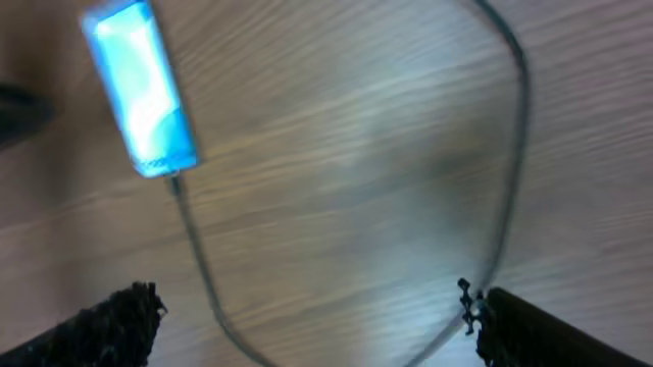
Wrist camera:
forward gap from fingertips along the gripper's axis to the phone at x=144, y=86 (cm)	25
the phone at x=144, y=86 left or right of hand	left
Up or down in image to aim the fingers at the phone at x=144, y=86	up
